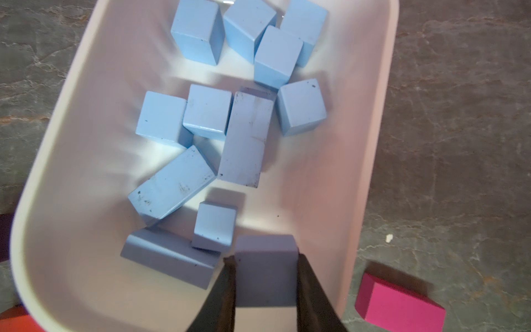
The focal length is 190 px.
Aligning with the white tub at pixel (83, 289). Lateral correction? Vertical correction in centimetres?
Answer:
9.4 left; 1.1 down
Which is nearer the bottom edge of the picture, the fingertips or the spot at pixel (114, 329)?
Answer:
the spot at pixel (114, 329)
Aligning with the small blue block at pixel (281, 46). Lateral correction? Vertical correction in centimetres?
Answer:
1.3 right; 9.8 up
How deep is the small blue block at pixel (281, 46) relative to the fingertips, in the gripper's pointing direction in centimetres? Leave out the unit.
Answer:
9.8
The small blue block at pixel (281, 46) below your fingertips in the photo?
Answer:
no
